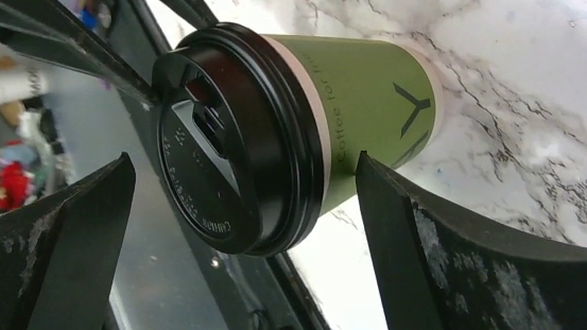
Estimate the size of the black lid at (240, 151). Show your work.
Real size: about 8.4 cm
Edge pixels: (209, 29), (266, 255)
Size in the image = sqrt((266 - 209)^2 + (255 - 29)^2) = 233 px
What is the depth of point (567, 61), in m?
0.16
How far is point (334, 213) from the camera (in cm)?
27.9
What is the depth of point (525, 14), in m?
0.17
